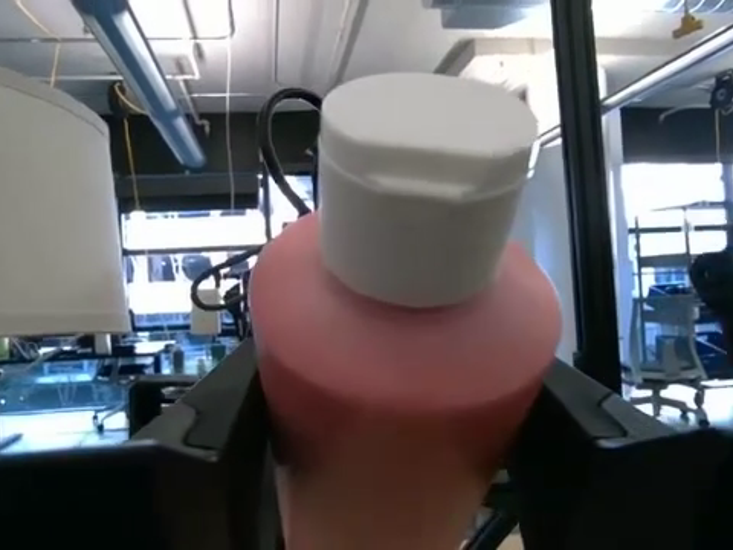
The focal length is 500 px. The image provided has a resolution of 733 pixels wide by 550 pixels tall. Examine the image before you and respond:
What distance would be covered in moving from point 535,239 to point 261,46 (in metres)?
2.691

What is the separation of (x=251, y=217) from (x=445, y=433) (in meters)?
4.308

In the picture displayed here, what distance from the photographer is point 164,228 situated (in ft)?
13.403

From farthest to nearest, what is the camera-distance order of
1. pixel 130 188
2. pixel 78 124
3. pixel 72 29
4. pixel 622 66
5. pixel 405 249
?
pixel 130 188 → pixel 622 66 → pixel 72 29 → pixel 78 124 → pixel 405 249

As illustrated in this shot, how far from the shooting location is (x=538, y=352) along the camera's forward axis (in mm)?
71

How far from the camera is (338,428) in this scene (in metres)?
0.066

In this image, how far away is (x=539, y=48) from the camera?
12.457ft

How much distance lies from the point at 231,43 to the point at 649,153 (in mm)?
3727

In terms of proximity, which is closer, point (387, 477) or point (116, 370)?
point (387, 477)

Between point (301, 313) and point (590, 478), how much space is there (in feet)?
0.135

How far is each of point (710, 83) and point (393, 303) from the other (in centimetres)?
552.1

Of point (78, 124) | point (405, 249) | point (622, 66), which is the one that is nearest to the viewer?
point (405, 249)

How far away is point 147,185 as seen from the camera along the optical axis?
418.4 cm

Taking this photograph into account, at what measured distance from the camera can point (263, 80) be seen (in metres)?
4.131

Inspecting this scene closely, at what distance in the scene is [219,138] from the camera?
4.347 m

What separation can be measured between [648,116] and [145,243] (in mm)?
4598

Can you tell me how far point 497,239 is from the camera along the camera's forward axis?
2.51 inches

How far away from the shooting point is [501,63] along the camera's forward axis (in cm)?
388.0

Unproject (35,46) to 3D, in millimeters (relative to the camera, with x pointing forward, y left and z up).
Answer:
(3236, 2289, 1584)

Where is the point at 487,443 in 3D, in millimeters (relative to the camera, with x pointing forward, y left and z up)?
(70, -17, -23)

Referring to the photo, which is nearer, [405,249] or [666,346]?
[405,249]

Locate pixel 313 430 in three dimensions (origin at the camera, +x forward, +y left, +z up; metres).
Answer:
(0.069, 0.008, -0.022)

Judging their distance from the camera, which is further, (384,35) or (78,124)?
(384,35)
